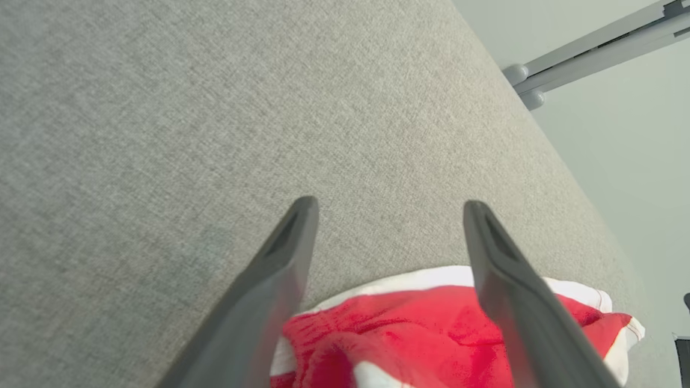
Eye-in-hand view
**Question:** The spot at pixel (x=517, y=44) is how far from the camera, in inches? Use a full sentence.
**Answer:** In camera coordinates, the spot at pixel (x=517, y=44) has a depth of 25in.

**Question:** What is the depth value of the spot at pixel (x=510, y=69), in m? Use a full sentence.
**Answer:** Measured from the camera, the spot at pixel (x=510, y=69) is 0.68m away.

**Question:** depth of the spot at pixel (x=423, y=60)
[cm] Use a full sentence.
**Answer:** From the lens, the spot at pixel (x=423, y=60) is about 23cm away.

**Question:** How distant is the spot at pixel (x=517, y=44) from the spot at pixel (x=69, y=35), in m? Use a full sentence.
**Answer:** Taking depth into account, the spot at pixel (x=69, y=35) and the spot at pixel (x=517, y=44) are 0.69m apart.

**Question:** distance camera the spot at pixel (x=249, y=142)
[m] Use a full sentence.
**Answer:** The camera is separated from the spot at pixel (x=249, y=142) by 0.15m.

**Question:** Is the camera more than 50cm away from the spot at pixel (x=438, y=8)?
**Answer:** Nope

